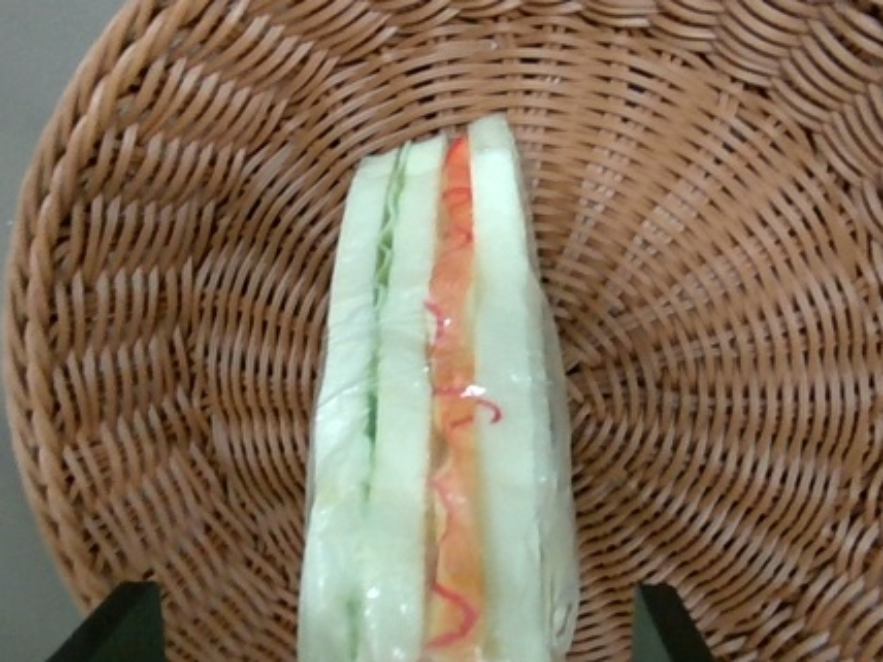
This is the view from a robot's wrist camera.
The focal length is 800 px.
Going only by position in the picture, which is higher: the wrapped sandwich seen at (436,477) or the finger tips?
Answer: the wrapped sandwich seen at (436,477)
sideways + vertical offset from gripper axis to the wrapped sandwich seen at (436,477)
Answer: right: 0.7 cm, then up: 2.4 cm
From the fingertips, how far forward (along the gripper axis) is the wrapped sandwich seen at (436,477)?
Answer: 0.5 cm
